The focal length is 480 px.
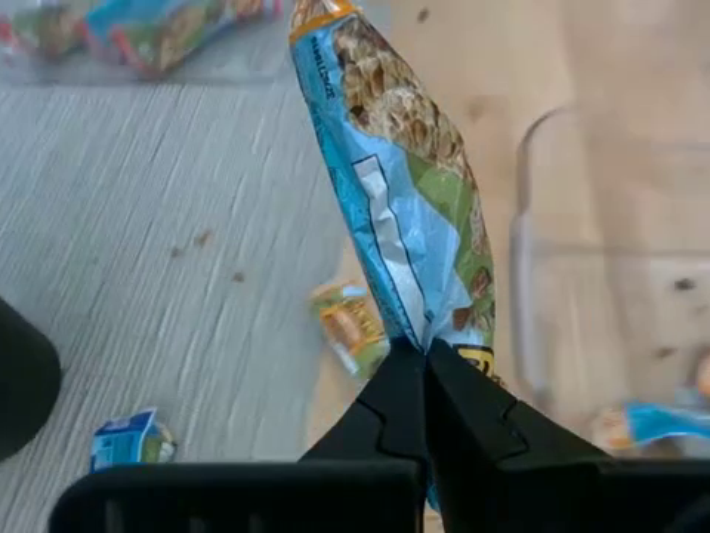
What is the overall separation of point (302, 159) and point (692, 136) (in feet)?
0.867

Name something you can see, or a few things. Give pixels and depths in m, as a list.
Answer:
- grey mat [116,222]: 0.309 m
- blue-and-green granola bar [397,193]: 0.099 m

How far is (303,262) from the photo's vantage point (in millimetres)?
290

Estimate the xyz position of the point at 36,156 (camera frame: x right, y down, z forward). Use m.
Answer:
(-0.220, -0.076, 0.336)

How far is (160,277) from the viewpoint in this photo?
0.955 ft

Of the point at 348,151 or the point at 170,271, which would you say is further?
the point at 170,271

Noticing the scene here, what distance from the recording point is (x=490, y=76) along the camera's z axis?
1.136 feet

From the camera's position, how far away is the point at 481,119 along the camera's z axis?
0.330 metres

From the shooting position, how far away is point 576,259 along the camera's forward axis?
11.05 inches

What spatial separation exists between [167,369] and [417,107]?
0.220 metres

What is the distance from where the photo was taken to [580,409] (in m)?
0.244

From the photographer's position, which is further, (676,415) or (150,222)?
(150,222)

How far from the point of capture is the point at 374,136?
97 mm

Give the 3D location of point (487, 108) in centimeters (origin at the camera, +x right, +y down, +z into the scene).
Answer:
(9.3, -11.1, 33.4)

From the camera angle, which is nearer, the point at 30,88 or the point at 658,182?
the point at 658,182

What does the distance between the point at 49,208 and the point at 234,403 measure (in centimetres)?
18.5

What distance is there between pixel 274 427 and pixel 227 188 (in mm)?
155

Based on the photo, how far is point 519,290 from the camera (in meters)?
0.275
